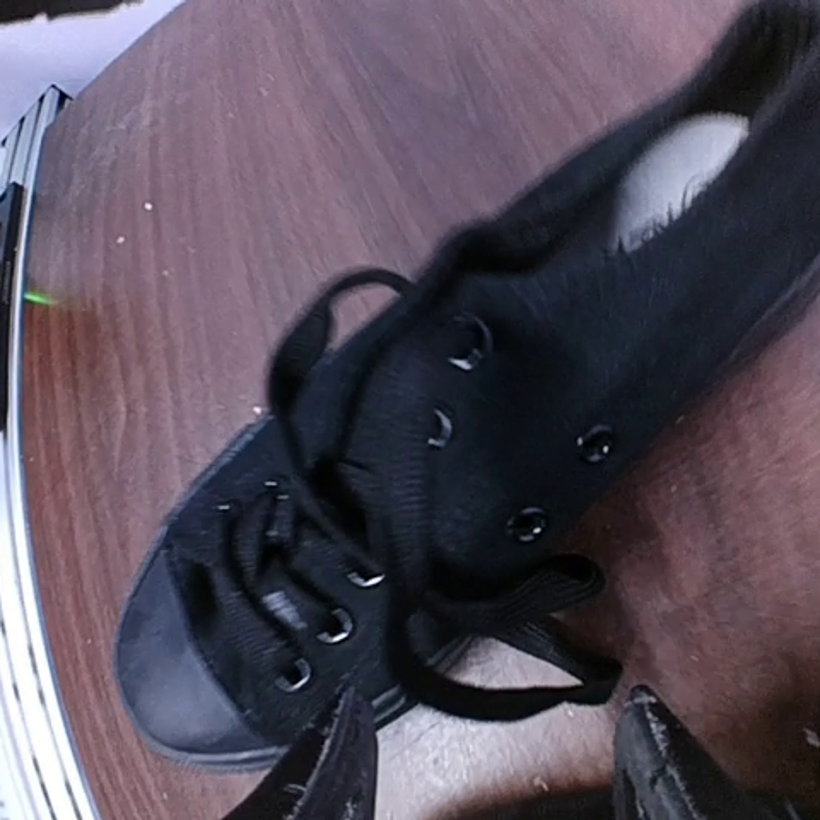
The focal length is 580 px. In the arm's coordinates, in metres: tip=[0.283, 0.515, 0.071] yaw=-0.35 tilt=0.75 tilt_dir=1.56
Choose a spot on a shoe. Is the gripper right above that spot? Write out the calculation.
Shoe: pixel (374, 528)
Spot straight below the gripper: (552, 669)
Error right in the image ~ -0.021 m
Error up in the image ~ 0.035 m
Image right, in the arm's axes = (cos(yaw), sin(yaw)) = (cos(-0.35), sin(-0.35)) = (0.939, -0.343)
Image up, in the arm's axes = (-sin(yaw), cos(yaw)) = (0.343, 0.939)
Move = error right * image right + error up * image up = -0.021 * (0.939, -0.343) + 0.035 * (0.343, 0.939) = (-0.008, 0.040) m
Target = tip + move = (0.283, 0.515) + (-0.008, 0.040) = (0.275, 0.555) m
Length of the move = sqrt((-0.008)**2 + 0.040**2) = 0.041 m
Lined up (within 0.02 m)? 0.041 >= 0.02, so no
